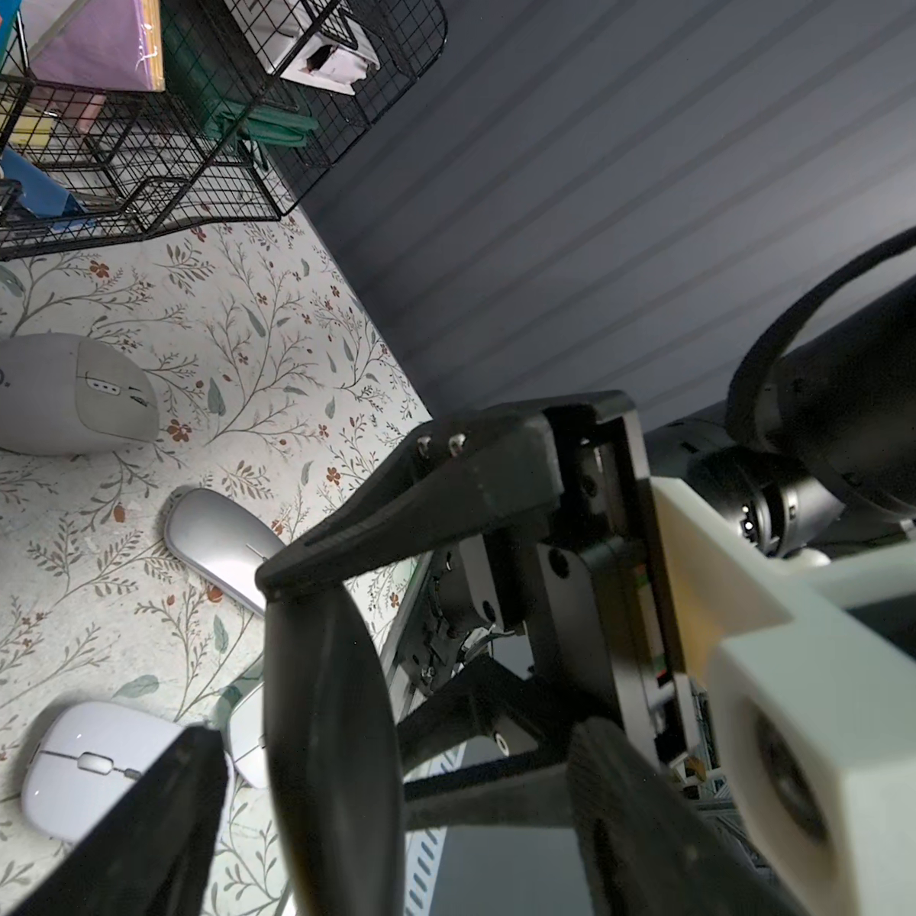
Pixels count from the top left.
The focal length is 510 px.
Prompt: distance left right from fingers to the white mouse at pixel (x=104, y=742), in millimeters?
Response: 140mm to the left, more or less.

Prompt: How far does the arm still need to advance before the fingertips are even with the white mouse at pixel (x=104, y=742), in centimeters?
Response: Roughly 10.3cm ahead of the tips.

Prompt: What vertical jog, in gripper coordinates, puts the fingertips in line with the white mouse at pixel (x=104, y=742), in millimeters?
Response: The gripper should go 142mm down.

